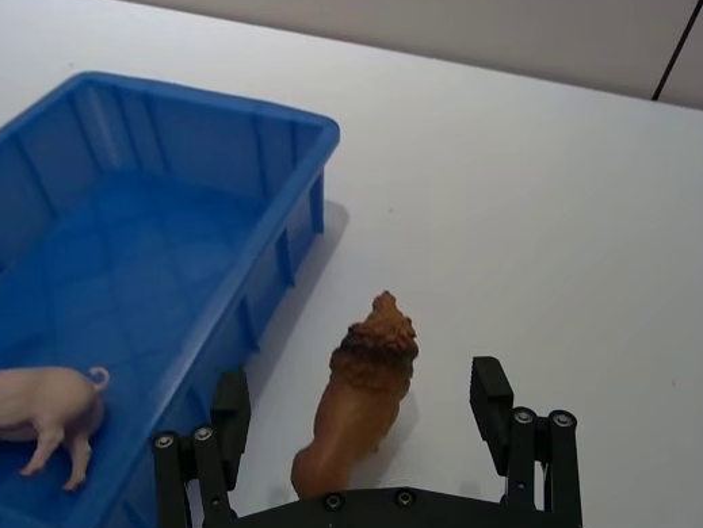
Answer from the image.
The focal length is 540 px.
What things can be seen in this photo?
A blue plastic bin, a toy pig, a toy lion and a black gripper can be seen on or above a white table.
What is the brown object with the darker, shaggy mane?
It looks like a toy lion.
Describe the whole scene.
A black two-fingered gripper is positioned over a white surface, with a brown toy animal between its fingers. To the left is an open blue plastic bin with a pink toy pig inside. A pale wall is visible behind the table.
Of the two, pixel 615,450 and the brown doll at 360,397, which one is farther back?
pixel 615,450
